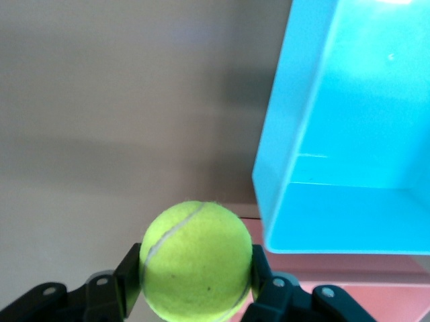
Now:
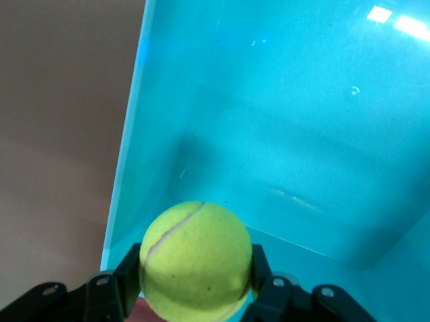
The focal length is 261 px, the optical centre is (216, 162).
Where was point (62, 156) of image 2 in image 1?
[163, 178]
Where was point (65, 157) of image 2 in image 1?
[166, 178]
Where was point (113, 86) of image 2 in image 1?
[208, 102]
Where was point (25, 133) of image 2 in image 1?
[126, 169]
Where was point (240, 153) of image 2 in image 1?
[315, 125]
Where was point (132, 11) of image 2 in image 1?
[221, 36]
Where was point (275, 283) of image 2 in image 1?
on the gripper
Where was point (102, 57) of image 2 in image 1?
[197, 81]
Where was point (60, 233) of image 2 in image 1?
hidden
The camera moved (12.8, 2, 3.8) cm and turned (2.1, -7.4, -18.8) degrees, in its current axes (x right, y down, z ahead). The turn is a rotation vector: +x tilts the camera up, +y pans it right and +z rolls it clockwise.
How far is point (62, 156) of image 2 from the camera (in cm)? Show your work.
Same point in image 1: (163, 178)
Lens distortion: small
Corrected for the turn = (163, 178) rotated by (-2.1, 7.4, 18.8) degrees = (193, 175)
Shift in x = 193 - 62 = 131 px
Pixels from centre = 193 - 216 = -23 px
Depth = (focal length × move right - pixels from centre × move ahead) / shift = (261 × 12.8 - (-23) × 3.8) / 131 = (3340.8 - (-87.4)) / 131 = 3428.2 / 131 = 26.2 cm
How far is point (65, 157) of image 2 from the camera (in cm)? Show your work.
Same point in image 1: (166, 178)
Lens distortion: small
Corrected for the turn = (166, 178) rotated by (-2.1, 7.4, 18.8) degrees = (196, 176)
Shift in x = 196 - 65 = 131 px
Pixels from centre = 196 - 216 = -20 px
Depth = (focal length × move right - pixels from centre × move ahead) / shift = (261 × 12.8 - (-20) × 3.8) / 131 = (3340.8 - (-76)) / 131 = 3416.8 / 131 = 26.1 cm
